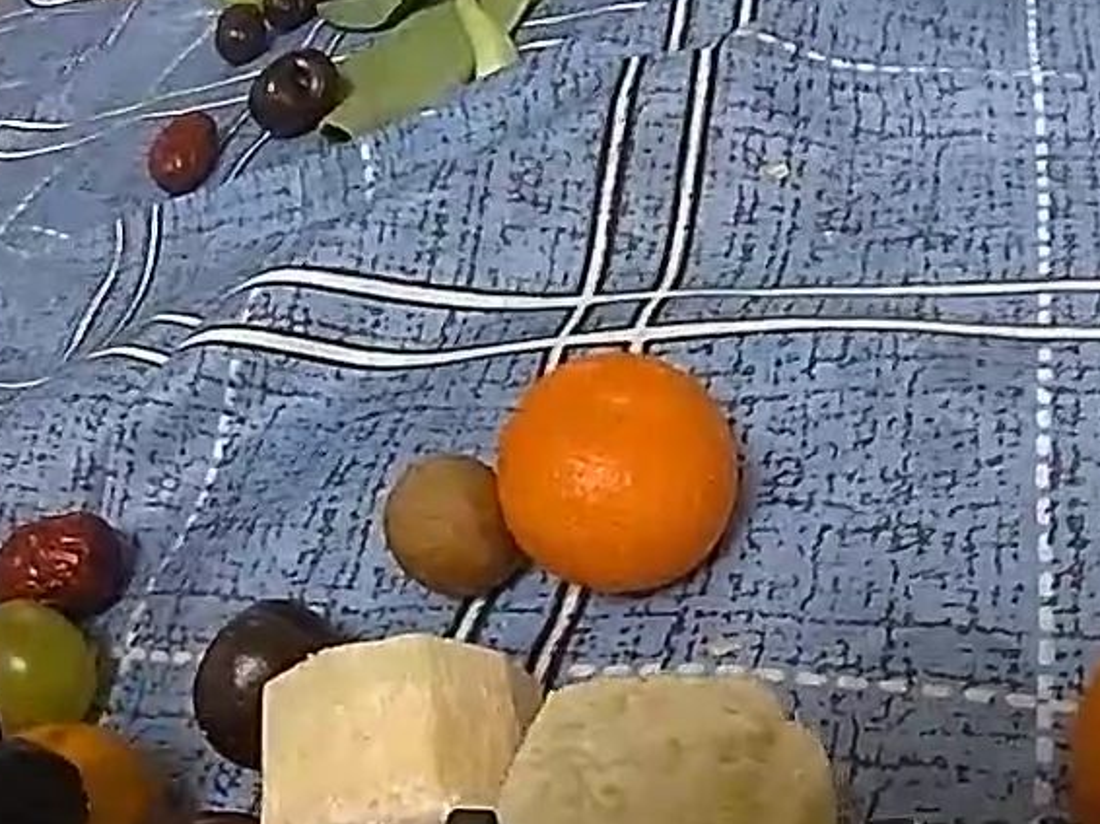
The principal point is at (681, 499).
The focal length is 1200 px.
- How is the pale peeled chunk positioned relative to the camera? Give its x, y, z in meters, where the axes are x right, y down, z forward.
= (0.000, 0.026, 0.112)
